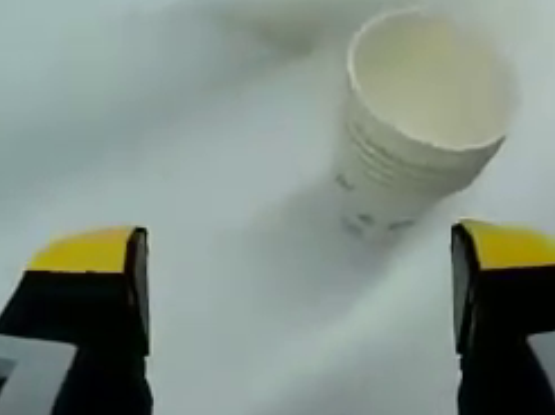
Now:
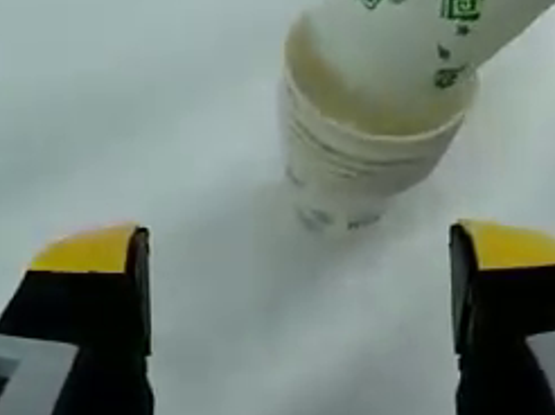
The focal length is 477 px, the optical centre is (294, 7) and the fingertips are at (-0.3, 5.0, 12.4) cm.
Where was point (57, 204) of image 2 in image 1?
[82, 199]
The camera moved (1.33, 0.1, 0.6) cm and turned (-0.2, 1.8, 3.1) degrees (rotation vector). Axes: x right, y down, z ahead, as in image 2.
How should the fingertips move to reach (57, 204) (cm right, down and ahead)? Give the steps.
In image 1: (82, 199)
Lens distortion: too large to triangulate
Estimated depth ≈ 22.4 cm
Right of the camera ≈ -13.1 cm
Down from the camera ≈ 10.9 cm
From the fingertips = (right, down, depth) - fingertips = (-13.1, 10.9, 22.4) - (-0.3, 5.0, 12.4) = (-12.8, 5.9, 10.0) cm
Between the fingers? no
